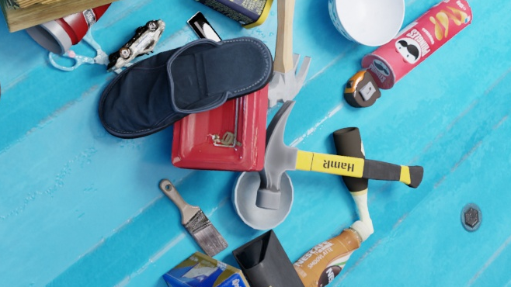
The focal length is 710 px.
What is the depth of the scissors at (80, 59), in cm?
105.3
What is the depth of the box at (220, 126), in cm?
105.6
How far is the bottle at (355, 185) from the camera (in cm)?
121.0
